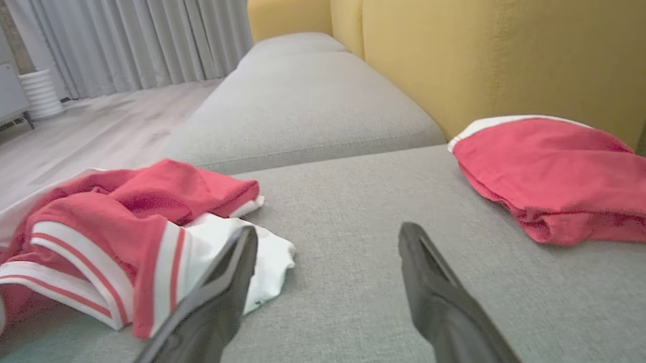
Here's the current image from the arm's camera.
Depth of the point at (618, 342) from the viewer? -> 0.181 meters
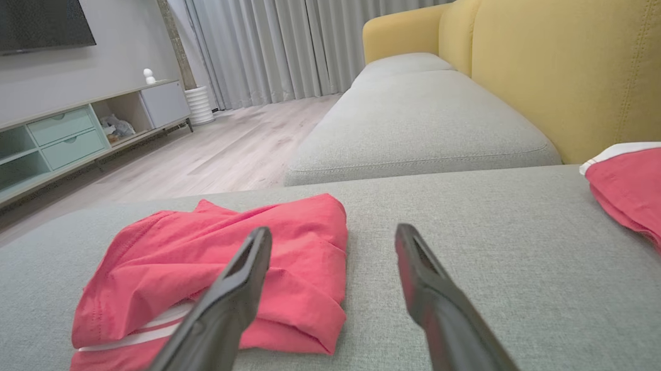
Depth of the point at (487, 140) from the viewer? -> 0.583 meters
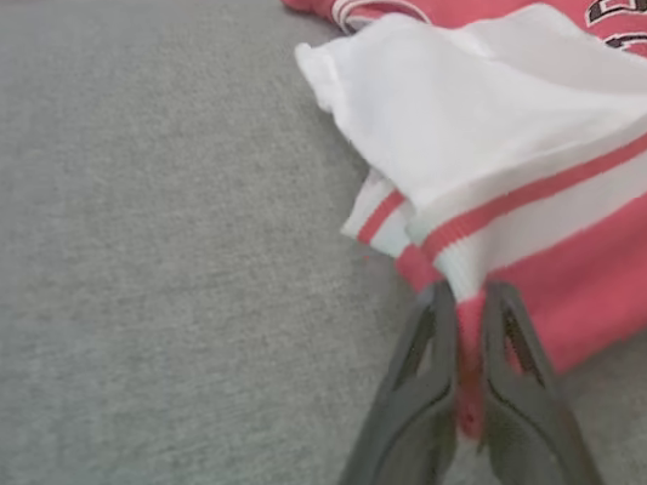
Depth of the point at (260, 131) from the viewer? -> 0.188 meters
